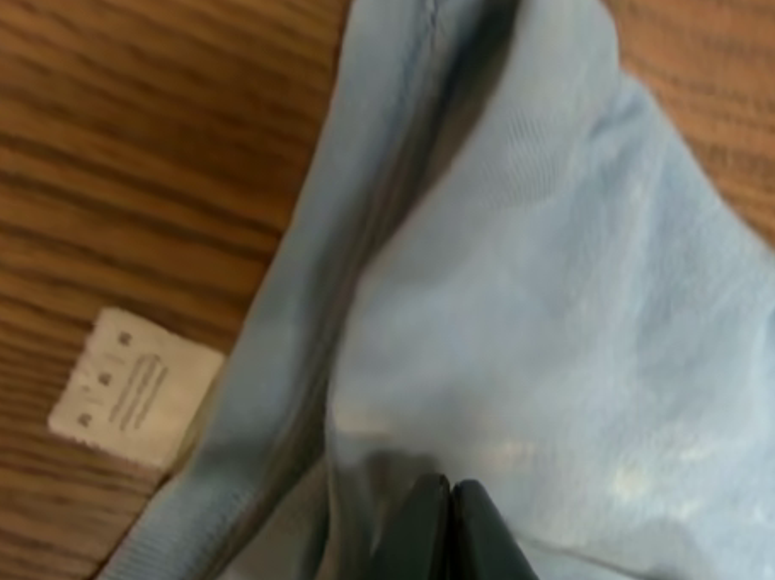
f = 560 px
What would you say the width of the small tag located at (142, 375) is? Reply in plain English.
Around 2.3 centimeters across.
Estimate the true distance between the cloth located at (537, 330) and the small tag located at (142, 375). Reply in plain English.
Around 7.7 centimeters.
